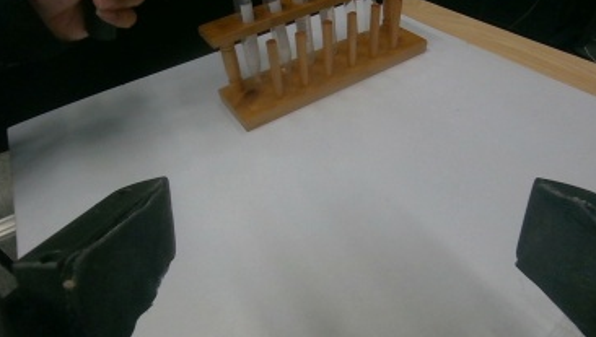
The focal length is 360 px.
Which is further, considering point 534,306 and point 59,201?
point 59,201

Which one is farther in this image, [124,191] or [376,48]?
[376,48]

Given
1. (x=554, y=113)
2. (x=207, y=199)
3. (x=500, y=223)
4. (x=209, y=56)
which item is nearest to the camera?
(x=500, y=223)

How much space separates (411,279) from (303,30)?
252 millimetres

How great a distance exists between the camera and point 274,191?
0.955 ft

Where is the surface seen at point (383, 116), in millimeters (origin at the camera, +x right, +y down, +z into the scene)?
(83, -51, 342)

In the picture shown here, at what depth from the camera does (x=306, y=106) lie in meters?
0.366

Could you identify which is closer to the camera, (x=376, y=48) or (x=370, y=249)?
(x=370, y=249)

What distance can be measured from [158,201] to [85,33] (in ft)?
1.018

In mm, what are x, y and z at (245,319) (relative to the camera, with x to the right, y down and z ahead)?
(-33, 94, 220)

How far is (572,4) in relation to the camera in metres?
1.252

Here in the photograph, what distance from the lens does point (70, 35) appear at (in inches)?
12.24

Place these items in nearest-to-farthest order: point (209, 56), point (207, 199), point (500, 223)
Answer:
1. point (500, 223)
2. point (207, 199)
3. point (209, 56)

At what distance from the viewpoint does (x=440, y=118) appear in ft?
1.090

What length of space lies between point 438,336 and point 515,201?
0.405 feet

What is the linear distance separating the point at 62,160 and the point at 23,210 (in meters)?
0.061

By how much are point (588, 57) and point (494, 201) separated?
1629mm

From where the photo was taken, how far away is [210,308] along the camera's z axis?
0.227 meters

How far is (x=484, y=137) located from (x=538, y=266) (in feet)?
0.843

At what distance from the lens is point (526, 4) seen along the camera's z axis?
124.8cm

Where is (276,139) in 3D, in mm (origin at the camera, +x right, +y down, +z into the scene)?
(-20, -28, 336)

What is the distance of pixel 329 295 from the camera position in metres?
0.225

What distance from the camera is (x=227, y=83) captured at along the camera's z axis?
0.414 meters
